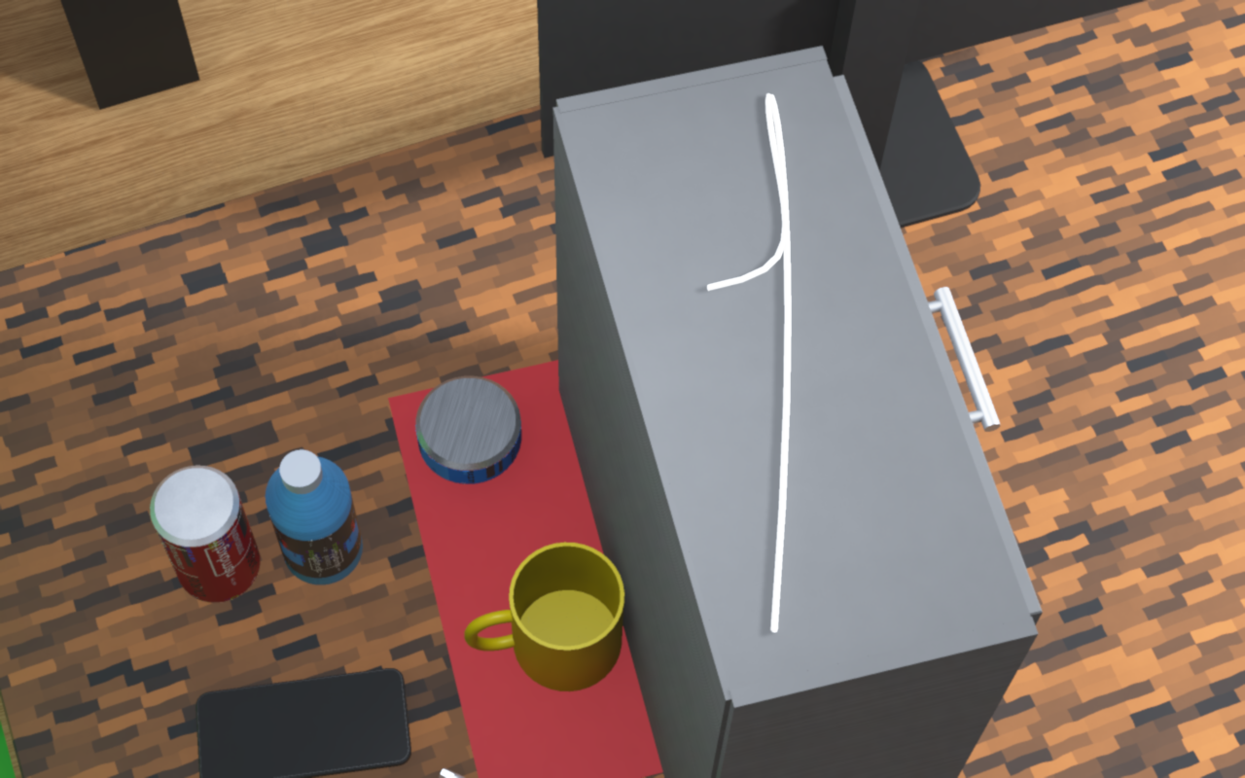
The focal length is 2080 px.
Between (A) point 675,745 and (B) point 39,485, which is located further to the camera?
(B) point 39,485

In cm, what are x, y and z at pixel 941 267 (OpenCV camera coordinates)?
(27.4, -10.4, 178.8)

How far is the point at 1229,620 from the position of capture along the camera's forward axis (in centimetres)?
164.5

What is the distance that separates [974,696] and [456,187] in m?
0.739

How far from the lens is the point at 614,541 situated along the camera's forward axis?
1.565 metres

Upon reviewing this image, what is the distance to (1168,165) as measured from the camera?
6.036ft

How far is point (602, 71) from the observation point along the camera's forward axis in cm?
159.9

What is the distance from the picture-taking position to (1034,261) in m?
1.793

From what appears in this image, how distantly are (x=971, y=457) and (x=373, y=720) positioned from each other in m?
0.562

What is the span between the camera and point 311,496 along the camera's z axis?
1537mm

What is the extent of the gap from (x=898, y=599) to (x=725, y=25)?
1.848 feet

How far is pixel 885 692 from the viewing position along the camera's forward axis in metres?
1.230

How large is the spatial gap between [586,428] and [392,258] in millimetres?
295

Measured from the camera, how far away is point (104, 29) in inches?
108.11

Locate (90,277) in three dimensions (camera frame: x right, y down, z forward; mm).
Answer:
(-452, -95, 1769)

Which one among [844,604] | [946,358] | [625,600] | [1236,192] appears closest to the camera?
[844,604]

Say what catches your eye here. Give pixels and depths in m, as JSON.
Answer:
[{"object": "phone", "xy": [304, 726], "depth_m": 1.584}, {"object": "bottle", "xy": [314, 518], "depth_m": 1.547}]
